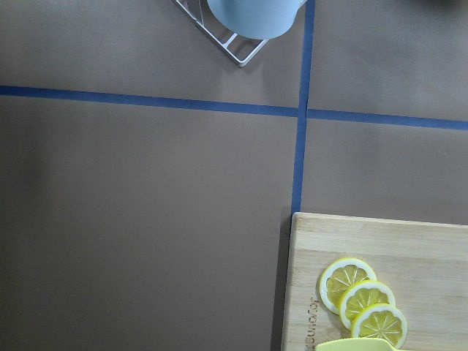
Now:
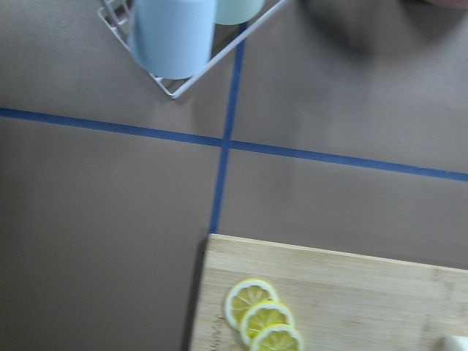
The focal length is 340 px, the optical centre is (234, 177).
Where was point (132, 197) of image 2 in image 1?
[206, 178]
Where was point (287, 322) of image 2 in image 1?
[389, 301]
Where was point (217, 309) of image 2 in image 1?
[311, 292]
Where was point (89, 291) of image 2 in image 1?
[169, 282]
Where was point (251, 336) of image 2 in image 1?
[352, 318]
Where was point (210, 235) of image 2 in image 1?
[297, 214]
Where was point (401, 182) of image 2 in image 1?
out of view
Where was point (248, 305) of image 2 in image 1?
[346, 286]
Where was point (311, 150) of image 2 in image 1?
[397, 113]
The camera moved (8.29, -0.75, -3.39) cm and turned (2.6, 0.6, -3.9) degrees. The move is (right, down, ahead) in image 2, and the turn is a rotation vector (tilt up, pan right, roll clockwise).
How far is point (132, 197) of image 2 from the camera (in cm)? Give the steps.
Same point in image 1: (206, 178)
Lens distortion: small
Without the rotation = (206, 178) rotated by (-2.6, -0.6, 3.9) degrees = (202, 191)
Shift in x = 202 - 132 = 70 px
Pixels from centre = 202 - 234 = -32 px
Depth = (focal length · move right - pixels from centre · move ahead) / shift = (340 · 8.29 - (-32) · (-3.39)) / 70 = (2818.6 - 108.48) / 70 = 2710.12 / 70 = 38.7 cm
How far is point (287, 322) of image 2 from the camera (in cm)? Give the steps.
Same point in image 1: (389, 301)
Lens distortion: small
Without the rotation = (389, 301) rotated by (-2.6, -0.6, 3.9) degrees = (378, 329)
Shift in x = 378 - 287 = 91 px
Pixels from centre = 378 - 234 = 144 px
Depth = (focal length · move right - pixels from centre · move ahead) / shift = (340 · 8.29 - 144 · (-3.39)) / 91 = (2818.6 - (-488.16)) / 91 = 3306.76 / 91 = 36.3 cm
